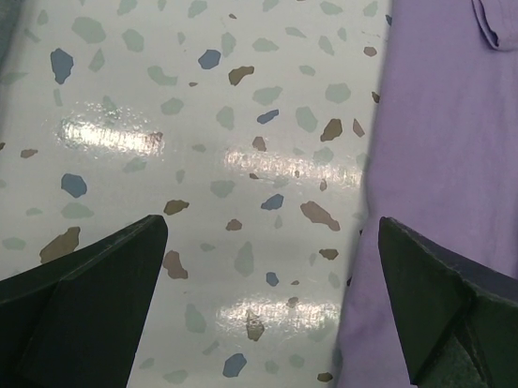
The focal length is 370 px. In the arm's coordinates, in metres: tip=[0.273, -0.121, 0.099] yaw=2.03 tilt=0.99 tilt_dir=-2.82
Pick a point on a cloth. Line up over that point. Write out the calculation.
Cloth: at (478, 158)
Spot straight below the gripper: (246, 222)
Offset right in the picture ≈ 0.174 m
Offset up in the picture ≈ 0.048 m
Picture right, in the arm's axes = (cos(yaw), sin(yaw)) = (cos(2.03), sin(2.03)) = (-0.443, 0.896)
Picture up, in the arm's axes = (-sin(yaw), cos(yaw)) = (-0.896, -0.443)
Move = offset right · picture right + offset up · picture up = 0.174 · (-0.443, 0.896) + 0.048 · (-0.896, -0.443) = (-0.120, 0.135) m
New position = tip + move = (0.273, -0.121) + (-0.120, 0.135) = (0.153, 0.014) m
Length of the move = √((-0.120)² + 0.135²) = 0.181 m
Lined up already (within 0.02 m)? 0.181 ≥ 0.02, so no
